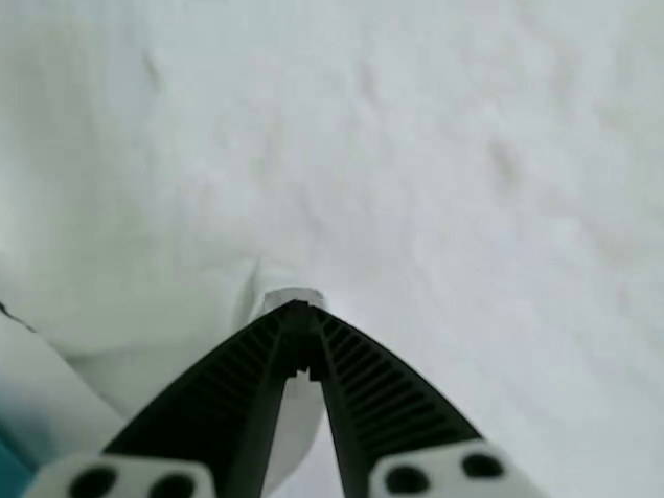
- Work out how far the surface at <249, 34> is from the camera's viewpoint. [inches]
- 5.3 inches.
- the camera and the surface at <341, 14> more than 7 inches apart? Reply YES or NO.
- NO.
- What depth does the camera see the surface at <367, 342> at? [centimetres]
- 11.2 centimetres.
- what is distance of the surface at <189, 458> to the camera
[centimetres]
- 8.0 centimetres.
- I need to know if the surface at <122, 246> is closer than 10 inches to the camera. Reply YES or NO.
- YES.
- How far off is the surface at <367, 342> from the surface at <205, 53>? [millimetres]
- 93 millimetres.
